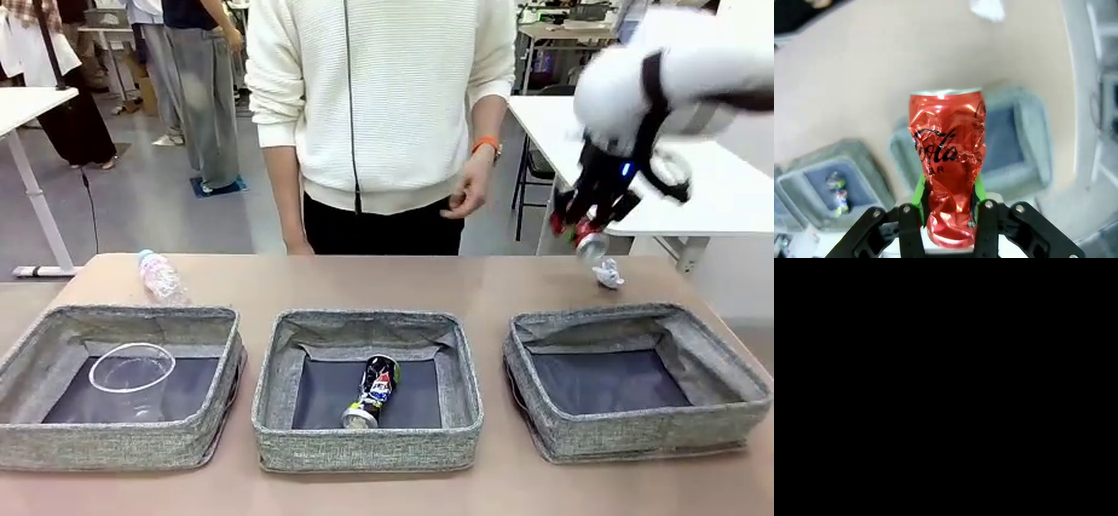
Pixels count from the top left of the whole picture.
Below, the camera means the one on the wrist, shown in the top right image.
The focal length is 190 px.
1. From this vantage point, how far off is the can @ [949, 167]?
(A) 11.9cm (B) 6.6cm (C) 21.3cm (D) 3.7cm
A
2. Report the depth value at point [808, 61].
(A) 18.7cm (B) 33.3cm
B
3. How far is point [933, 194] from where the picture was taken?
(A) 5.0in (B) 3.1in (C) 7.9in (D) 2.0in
A
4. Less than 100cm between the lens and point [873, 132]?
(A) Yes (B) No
A
